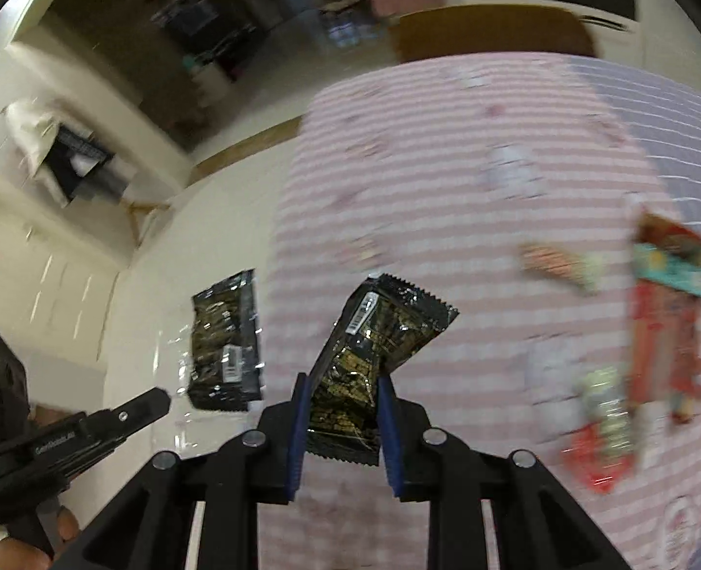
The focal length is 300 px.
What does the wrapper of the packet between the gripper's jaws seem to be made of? It looks like thin, shiny plastic or foil.
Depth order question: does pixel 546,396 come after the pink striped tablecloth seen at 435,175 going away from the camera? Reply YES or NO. NO
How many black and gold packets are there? Two packets.
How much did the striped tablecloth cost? Can't tell from the photo.
